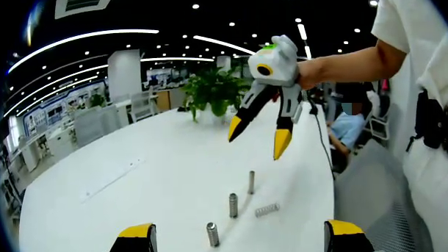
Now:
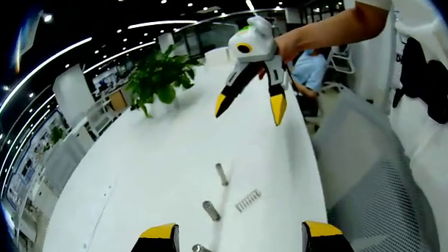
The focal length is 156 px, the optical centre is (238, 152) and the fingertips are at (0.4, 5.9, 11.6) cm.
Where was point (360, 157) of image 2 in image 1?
[375, 204]
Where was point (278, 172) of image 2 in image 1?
[299, 197]
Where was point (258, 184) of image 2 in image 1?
[279, 201]
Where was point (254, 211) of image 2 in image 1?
[270, 220]
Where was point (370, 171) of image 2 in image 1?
[382, 217]
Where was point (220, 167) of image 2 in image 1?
[253, 175]
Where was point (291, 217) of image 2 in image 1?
[304, 235]
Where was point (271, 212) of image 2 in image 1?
[286, 225]
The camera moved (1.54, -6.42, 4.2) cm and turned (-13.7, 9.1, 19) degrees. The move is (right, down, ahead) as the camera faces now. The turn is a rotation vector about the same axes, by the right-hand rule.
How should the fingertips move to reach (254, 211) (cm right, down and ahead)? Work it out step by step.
In image 1: (270, 220)
Lens distortion: small
Corrected for the turn = (270, 220) rotated by (13.7, -9.1, -19) degrees = (257, 170)
Shift in y = 170 − 211 = -41 px
Pixels from centre = 170 − 152 = 18 px
Depth = (focal length × move down − pixels from centre × move ahead) ÷ shift = (156 × (-6.42) − 18 × 4.2) ÷ (-41) = (-1001.52 − 75.6) ÷ (-41) = -1077.12 ÷ (-41) = 26.3 cm
Right of the camera ≈ 2.9 cm
Down from the camera ≈ 10.5 cm
From the fingertips = (right, down, depth) − fingertips = (2.9, 10.5, 26.3) − (0.4, 5.9, 11.6) = (2.5, 4.6, 14.7) cm
Between the fingers? no
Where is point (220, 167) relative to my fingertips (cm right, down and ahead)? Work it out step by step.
In image 1: (253, 175)
Lens distortion: small
Corrected for the turn = (253, 175) rotated by (13.7, -9.1, -19) degrees = (229, 136)
Shift in y = 136 − 167 = -31 px
Pixels from centre = 136 − 152 = -16 px
Depth = (focal length × move down − pixels from centre × move ahead) ÷ shift = (156 × (-6.42) − (-16) × 4.2) ÷ (-31) = (-1001.52 − (-67.2)) ÷ (-31) = -934.32 ÷ (-31) = 30.1 cm
Right of the camera = (x − centre x) × depth ÷ focal length = (220 − 238) × 30.1 ÷ 156 = -3.5 cm
Down from the camera = (y − centre y) × depth ÷ focal length = (167 − 152) × 30.1 ÷ 156 = 2.9 cm
From the fingertips = (right, down, depth) − fingertips = (-3.5, 2.9, 30.1) − (0.4, 5.9, 11.6) = (-3.9, -3.0, 18.5) cm
Between the fingers? no
